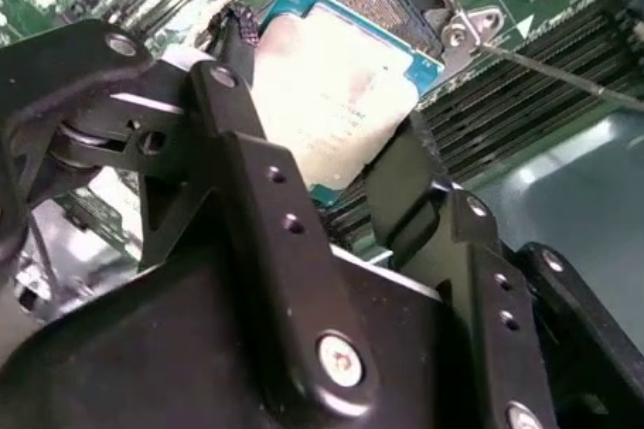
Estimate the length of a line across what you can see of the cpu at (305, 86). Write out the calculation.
Actual size ≈ 4.3 cm
Edges: (254, 55), (390, 137)
Size in the image = √((390 − 254)² + (137 − 55)²) = 159 px
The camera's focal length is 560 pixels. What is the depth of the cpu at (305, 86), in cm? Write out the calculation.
Depth = focal length × actual size ÷ size in the image = 560 × 4.3 ÷ 159 = 15.1 cm
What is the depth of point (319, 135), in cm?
15.1
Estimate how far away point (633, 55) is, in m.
0.196
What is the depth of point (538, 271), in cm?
11.4
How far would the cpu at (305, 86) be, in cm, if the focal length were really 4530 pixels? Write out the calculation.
Depth = focal length × actual size ÷ size in the image = 4530 × 4.3 ÷ 159 = 122.5 cm
